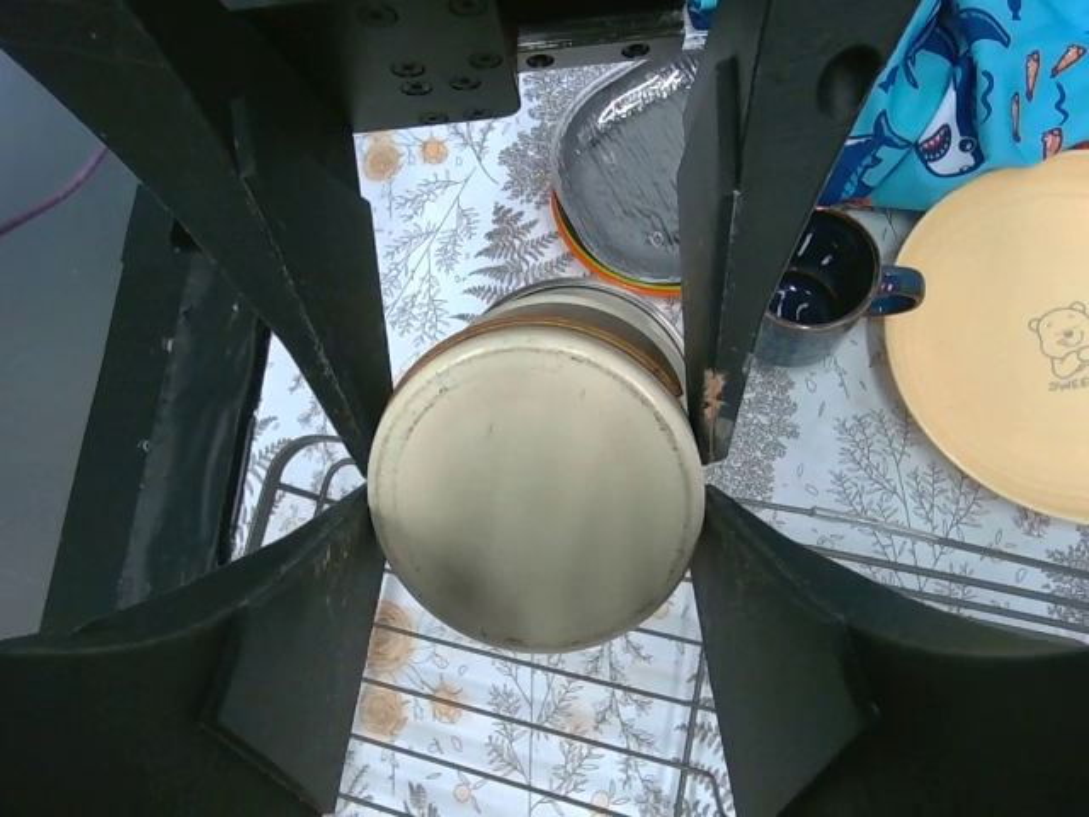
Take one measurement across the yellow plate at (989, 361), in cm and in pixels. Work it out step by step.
Actual size ≈ 16.7 cm
Edges: (987, 176), (987, 485)
Size in the image = 485 - 176 = 309 px
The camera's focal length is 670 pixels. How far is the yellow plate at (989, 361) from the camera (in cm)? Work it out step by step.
Depth = focal length × actual size / size in the image = 670 × 16.7 / 309 = 36.2 cm
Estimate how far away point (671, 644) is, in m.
0.364
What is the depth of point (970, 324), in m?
0.364
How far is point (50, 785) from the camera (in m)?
0.054
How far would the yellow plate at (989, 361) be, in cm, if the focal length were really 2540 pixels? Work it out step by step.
Depth = focal length × actual size / size in the image = 2540 × 16.7 / 309 = 137.3 cm
